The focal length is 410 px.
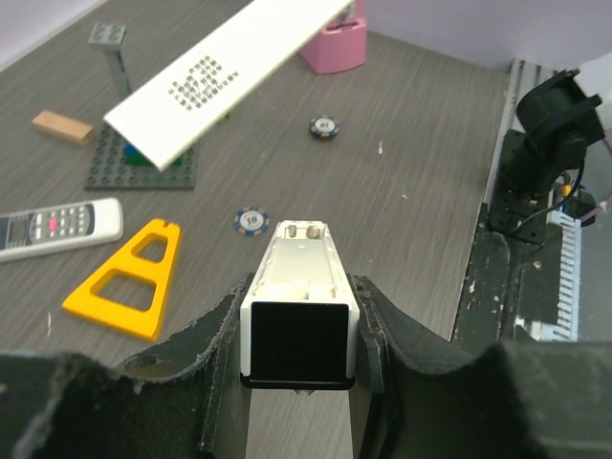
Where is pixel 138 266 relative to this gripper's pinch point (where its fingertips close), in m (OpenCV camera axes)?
(-0.174, 0.020, 0.282)

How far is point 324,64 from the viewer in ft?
2.153

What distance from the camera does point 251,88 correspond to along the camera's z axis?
16.9cm

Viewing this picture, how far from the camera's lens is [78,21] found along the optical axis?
69.9 centimetres

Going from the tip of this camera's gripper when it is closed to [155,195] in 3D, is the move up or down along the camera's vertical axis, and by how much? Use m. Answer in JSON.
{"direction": "up", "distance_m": 0.060}

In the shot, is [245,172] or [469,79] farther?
[469,79]

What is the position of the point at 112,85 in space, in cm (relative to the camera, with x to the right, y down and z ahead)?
(-28.5, -21.2, 61.1)

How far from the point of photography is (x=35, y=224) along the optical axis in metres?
0.450

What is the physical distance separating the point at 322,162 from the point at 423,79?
26.6cm

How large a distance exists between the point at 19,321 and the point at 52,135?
26.3 centimetres

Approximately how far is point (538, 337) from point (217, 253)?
359 millimetres

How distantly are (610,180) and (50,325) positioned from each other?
729mm

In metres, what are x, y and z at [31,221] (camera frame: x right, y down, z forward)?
(-0.299, -0.009, 0.452)

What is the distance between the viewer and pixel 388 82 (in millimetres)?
670

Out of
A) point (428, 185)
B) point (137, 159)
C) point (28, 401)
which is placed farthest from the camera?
point (428, 185)

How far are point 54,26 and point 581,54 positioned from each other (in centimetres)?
88.5

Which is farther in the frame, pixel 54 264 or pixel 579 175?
pixel 579 175

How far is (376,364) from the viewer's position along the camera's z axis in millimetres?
86

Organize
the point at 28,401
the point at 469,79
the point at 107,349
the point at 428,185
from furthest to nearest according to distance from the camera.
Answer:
1. the point at 469,79
2. the point at 428,185
3. the point at 107,349
4. the point at 28,401

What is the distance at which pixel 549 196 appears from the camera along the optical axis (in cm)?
54.2

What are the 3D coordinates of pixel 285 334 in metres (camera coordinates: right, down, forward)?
(-0.005, 0.025, 0.099)

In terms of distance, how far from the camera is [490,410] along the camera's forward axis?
1.62 inches

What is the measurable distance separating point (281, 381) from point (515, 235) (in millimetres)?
485

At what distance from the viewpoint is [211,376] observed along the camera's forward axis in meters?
0.071

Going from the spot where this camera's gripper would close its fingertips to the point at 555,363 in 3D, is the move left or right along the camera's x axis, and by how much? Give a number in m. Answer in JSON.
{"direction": "right", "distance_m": 0.021}

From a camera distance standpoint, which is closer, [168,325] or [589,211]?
[168,325]

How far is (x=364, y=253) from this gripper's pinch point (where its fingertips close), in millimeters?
336
